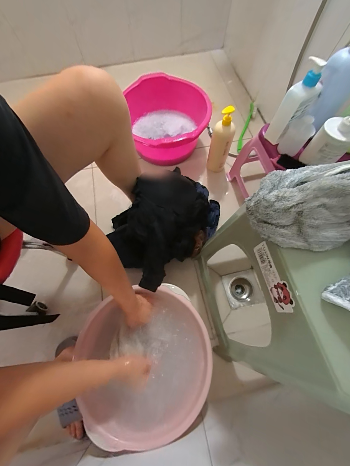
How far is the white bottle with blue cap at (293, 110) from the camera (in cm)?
49.3
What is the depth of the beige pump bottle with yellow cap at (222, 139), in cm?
73.8
